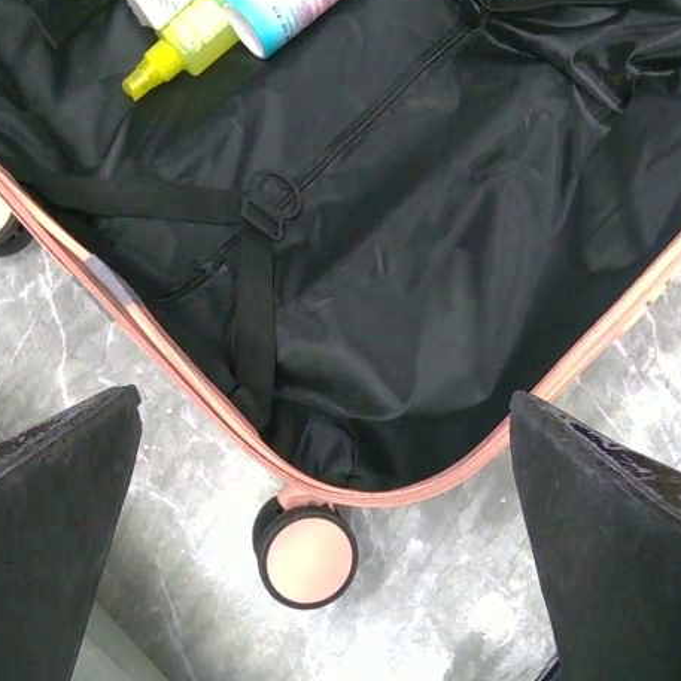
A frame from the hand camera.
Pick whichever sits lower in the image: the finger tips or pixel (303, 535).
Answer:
Pixel (303, 535).
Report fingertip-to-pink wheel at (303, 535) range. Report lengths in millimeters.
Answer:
Approx. 215 mm.
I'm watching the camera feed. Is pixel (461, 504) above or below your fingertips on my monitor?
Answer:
Below.
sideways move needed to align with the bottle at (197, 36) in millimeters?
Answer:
Left: 99 mm.
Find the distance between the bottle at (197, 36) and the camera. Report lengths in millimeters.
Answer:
Approx. 433 mm.
